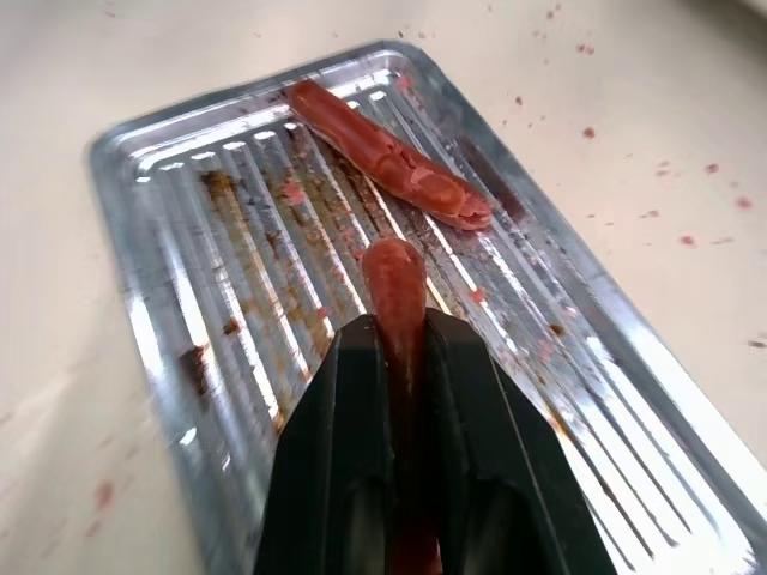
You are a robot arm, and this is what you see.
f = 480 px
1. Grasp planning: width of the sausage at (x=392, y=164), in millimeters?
16 millimeters.
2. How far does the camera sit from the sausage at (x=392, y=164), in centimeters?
15.7 centimeters.
